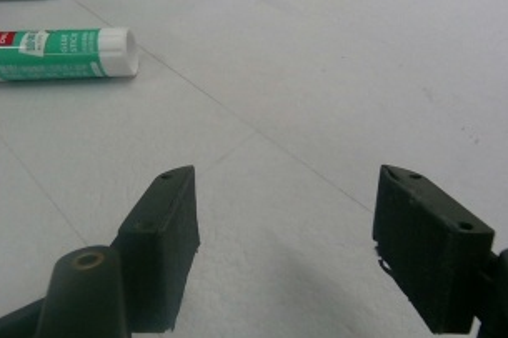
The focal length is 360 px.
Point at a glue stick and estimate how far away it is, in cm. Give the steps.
Pixel: (82, 52)
Edge pixels: (35, 30), (37, 78)
Apparent size = √((37 − 35)² + (78 − 30)²) = 48 px
True size ≈ 2.4 cm
Distance from the camera = focal length × true size ÷ apparent size = 360 × 2.4 ÷ 48 = 18.0 cm
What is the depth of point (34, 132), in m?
0.178
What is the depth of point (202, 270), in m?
0.138
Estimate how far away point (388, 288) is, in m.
0.134
